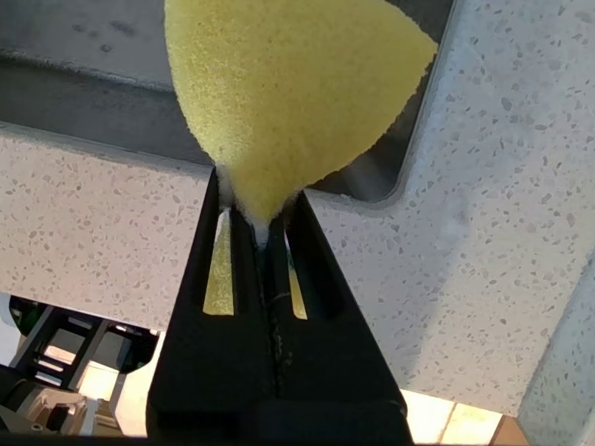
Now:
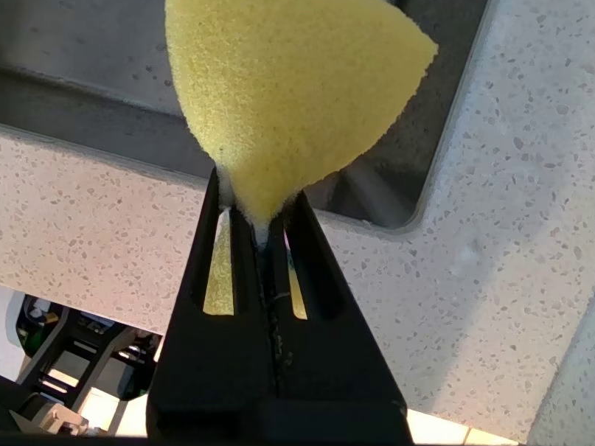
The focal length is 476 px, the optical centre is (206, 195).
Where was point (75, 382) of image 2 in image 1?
[71, 359]
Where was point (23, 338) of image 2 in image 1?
[18, 317]
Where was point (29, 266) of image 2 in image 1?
out of view
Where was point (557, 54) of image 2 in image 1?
[548, 2]
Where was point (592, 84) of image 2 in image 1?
[587, 34]
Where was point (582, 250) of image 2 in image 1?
[576, 217]
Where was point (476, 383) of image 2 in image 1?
[465, 359]
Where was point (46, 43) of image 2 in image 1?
[3, 15]
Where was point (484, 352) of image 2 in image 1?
[472, 327]
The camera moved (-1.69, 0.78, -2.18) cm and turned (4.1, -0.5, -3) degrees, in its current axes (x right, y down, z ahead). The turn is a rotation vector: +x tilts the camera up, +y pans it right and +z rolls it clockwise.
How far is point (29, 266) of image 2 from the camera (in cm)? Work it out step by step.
Match in image 1: out of view, so can't triangulate
Depth ≈ 31.2 cm
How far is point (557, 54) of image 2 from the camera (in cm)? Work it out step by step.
Match in image 1: (548, 2)
Lens distortion: too large to triangulate
Depth ≈ 24.2 cm
